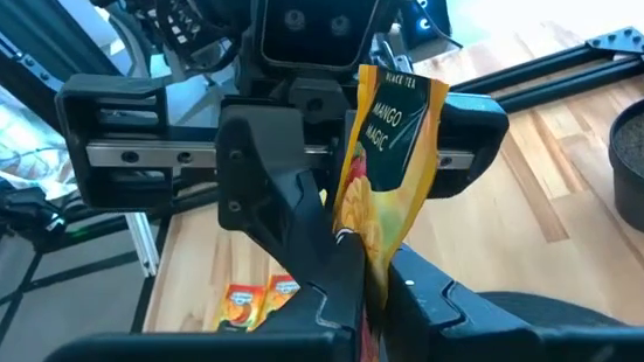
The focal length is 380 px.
### I want to know how far the Mango Magic tea sachet at x=387, y=157 is from the camera. Use mm. Tell me briefly.
I'd say 101 mm.

### From the camera's viewpoint, is the surface at x=40, y=315 closer in than the surface at x=630, y=171? (yes/no)
no

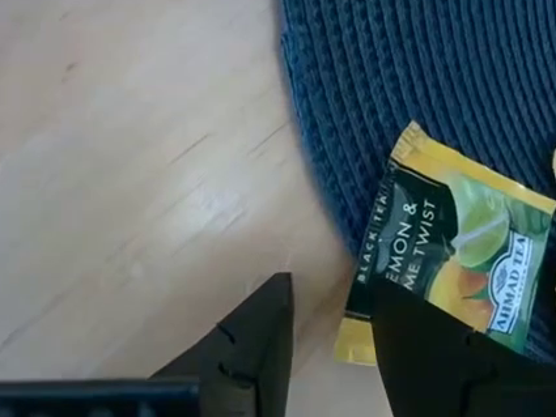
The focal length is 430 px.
### I want to know how far the green-yellow lemon sachet at x=448, y=247 is from the camera. Use mm. Tell me briefly.
I'd say 119 mm.

### From the camera's viewpoint, is the surface at x=81, y=356 closer in than the surface at x=446, y=212? (yes/no)
yes

